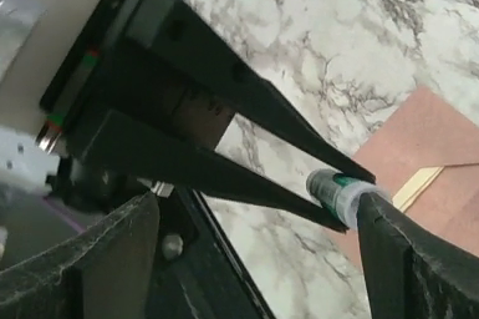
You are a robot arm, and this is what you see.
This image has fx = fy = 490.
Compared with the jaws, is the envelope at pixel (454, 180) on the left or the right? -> right
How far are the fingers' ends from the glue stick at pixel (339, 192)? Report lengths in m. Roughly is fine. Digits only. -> 0.06
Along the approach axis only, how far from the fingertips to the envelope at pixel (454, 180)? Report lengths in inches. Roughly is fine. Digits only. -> 6
